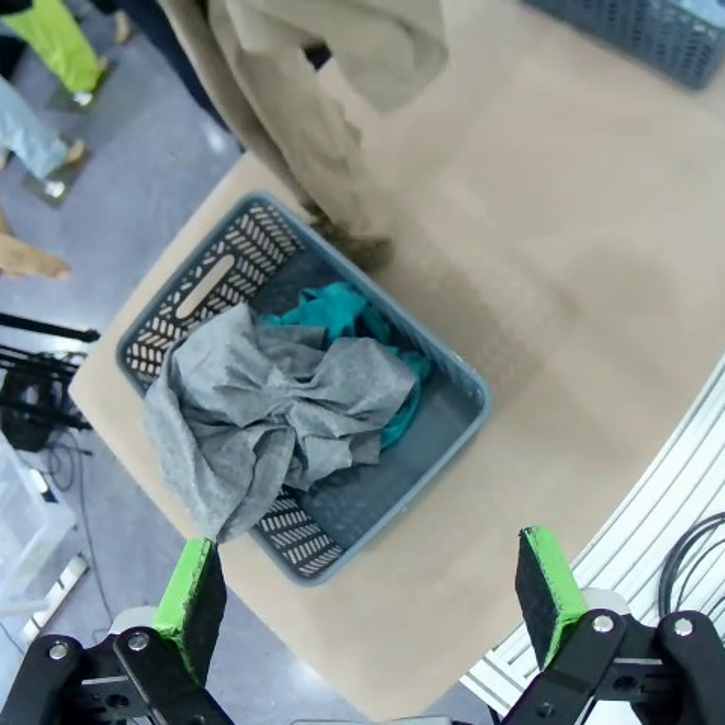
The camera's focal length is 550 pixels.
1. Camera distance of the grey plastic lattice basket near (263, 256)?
Looks like 575 mm.
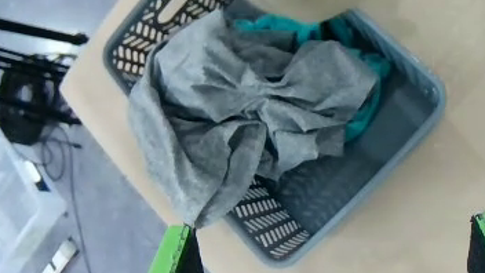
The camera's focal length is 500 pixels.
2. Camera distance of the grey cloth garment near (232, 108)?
Looks like 453 mm.
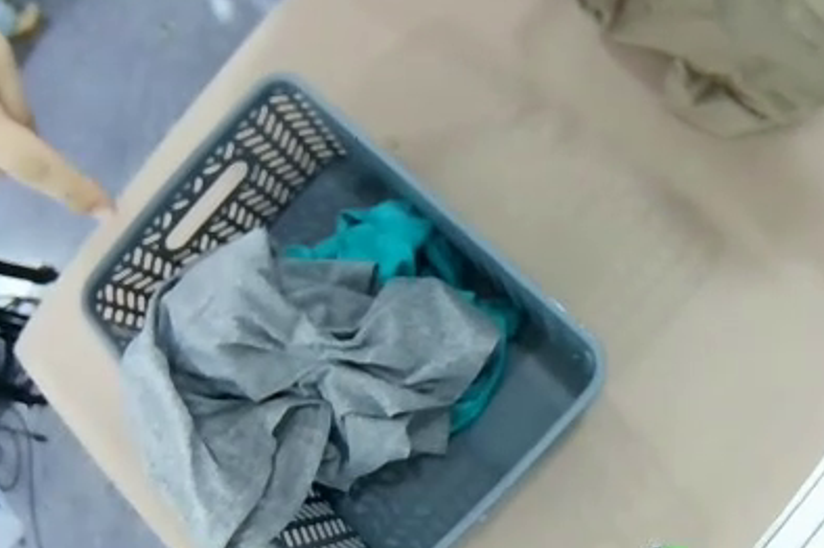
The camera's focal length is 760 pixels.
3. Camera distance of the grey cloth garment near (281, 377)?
Looks like 451 mm.
